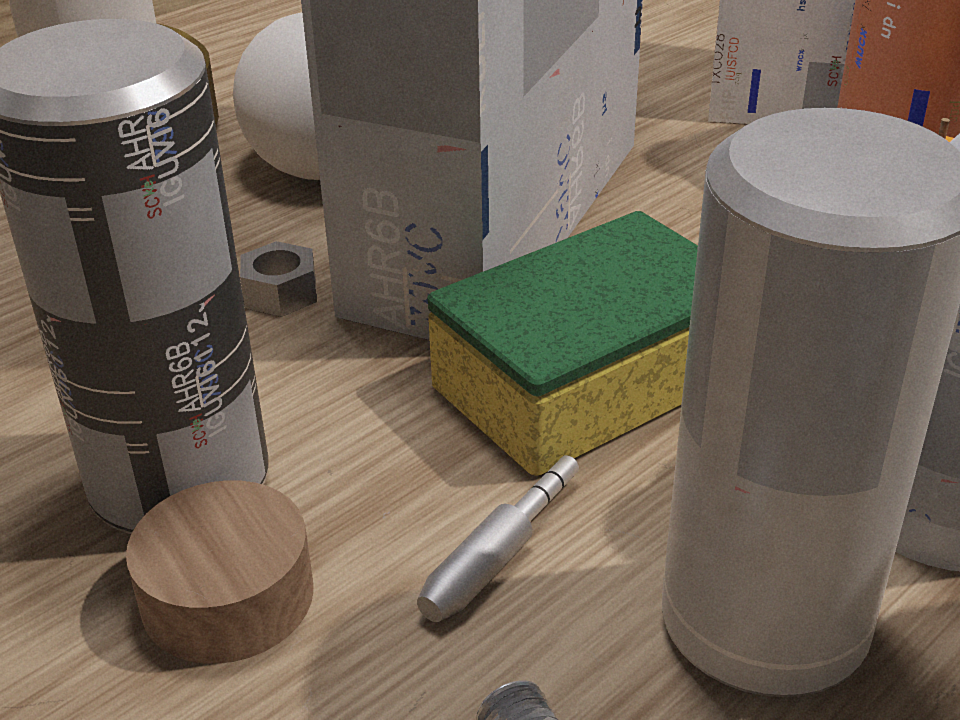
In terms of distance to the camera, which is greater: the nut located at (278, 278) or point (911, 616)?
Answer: the nut located at (278, 278)
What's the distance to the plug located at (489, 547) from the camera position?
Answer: 0.326 m
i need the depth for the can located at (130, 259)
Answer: 0.289 m
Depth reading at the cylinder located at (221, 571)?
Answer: 0.308 m
